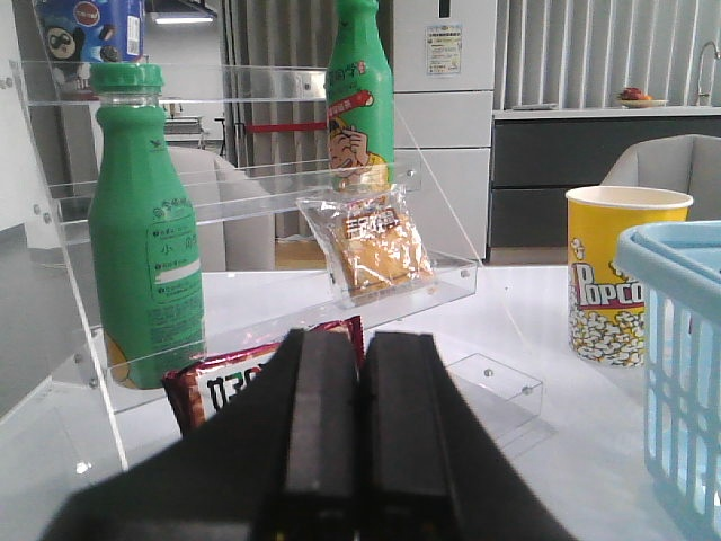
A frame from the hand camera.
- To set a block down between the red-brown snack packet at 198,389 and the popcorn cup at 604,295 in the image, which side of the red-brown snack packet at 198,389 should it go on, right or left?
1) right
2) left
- 1
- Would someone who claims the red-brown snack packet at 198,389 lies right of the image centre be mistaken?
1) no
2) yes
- 2
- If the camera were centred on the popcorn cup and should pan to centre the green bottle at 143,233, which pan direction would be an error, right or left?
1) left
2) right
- 2
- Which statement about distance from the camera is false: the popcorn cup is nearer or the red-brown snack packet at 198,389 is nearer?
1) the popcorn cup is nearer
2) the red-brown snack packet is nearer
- 1
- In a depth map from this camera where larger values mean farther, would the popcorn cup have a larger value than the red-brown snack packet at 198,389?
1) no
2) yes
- 2
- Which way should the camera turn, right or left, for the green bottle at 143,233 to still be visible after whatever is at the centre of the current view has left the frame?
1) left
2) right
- 1
